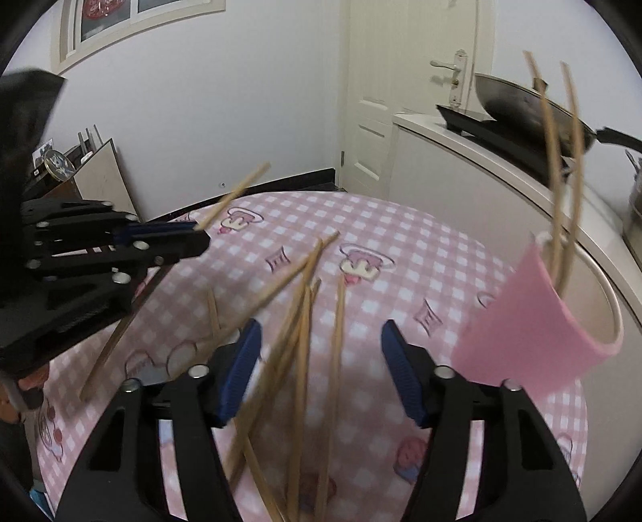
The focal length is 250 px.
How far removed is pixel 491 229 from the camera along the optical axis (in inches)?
13.17

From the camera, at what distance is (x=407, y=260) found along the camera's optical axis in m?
0.23

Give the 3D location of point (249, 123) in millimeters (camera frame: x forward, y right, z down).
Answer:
(1234, -402, -795)

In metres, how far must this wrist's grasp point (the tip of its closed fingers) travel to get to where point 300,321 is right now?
0.06

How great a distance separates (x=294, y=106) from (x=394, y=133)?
108.1 centimetres

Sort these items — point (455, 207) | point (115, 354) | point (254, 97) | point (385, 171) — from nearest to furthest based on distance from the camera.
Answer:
point (115, 354) < point (455, 207) < point (385, 171) < point (254, 97)

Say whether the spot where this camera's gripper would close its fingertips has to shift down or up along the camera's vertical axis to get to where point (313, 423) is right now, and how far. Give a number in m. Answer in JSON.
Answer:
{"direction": "down", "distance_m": 0.063}

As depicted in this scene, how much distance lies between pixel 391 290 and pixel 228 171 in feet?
4.75

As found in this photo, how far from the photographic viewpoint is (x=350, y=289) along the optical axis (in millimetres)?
207

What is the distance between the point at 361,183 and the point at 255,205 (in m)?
1.31

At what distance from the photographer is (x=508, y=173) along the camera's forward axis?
0.27 metres

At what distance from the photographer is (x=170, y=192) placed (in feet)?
4.19

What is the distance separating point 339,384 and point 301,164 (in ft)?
5.26

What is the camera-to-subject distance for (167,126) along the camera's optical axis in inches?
40.03

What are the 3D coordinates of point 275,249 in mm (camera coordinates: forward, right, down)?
(242, -44, -13)

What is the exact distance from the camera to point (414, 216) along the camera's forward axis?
0.28 m

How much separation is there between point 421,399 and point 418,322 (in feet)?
0.42

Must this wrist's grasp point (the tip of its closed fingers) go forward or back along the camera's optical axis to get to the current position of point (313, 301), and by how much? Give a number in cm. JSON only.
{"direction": "forward", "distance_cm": 6.8}

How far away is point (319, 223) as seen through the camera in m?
0.27

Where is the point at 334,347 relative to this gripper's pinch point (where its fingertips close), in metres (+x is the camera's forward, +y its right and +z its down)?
(0.038, 0.009, 0.023)

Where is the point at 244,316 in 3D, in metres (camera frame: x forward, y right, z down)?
(0.186, -0.059, 0.043)

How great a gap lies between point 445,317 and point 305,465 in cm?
15.4

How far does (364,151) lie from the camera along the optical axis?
1.33 metres

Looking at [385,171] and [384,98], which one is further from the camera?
[384,98]

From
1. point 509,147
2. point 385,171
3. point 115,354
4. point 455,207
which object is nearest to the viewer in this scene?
point 115,354

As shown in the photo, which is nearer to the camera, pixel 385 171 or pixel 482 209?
pixel 482 209

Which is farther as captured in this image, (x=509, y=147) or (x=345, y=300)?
(x=509, y=147)
